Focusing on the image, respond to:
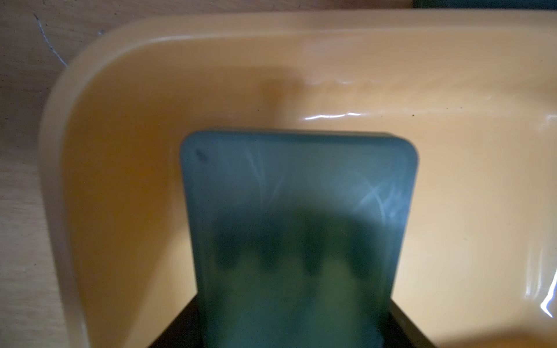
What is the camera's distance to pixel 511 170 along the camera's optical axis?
6.00 inches

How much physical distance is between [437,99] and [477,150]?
0.176ft

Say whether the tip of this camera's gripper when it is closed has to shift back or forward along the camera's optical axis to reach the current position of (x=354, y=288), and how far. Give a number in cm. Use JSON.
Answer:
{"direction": "back", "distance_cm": 3.1}

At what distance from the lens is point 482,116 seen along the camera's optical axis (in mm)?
142

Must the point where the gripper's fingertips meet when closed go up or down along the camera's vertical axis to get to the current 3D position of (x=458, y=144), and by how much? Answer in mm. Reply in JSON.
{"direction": "up", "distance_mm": 72}

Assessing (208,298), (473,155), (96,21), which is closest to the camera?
(208,298)

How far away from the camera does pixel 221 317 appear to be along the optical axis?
6.6 cm

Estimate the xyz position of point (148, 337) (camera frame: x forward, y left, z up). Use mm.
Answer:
(122, 85, -95)

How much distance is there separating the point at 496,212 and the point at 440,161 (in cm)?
6.8

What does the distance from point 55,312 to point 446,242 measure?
0.303 meters

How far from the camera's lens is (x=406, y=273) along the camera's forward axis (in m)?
0.158

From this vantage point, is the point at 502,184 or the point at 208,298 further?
the point at 502,184

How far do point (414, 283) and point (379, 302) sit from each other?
12.9 centimetres

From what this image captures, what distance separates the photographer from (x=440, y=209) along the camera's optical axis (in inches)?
5.98

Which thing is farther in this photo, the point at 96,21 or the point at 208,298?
the point at 96,21

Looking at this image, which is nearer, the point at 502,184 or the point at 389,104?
the point at 389,104

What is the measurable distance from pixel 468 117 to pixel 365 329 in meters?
0.156

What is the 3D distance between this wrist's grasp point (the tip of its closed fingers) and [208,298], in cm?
4.2

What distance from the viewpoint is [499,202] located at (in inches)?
6.15

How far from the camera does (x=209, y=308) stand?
0.065 m

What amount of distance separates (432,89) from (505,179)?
10.0 cm

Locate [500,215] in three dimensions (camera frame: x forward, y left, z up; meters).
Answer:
(0.158, -0.175, -0.031)

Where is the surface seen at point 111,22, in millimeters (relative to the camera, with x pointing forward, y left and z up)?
(124, 110, 91)

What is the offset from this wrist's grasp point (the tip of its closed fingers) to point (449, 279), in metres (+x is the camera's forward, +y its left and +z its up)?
(0.068, -0.138, -0.031)

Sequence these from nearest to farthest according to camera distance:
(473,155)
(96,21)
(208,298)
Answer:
1. (208,298)
2. (96,21)
3. (473,155)

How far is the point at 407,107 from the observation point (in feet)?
0.435

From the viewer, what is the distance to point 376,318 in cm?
6.7
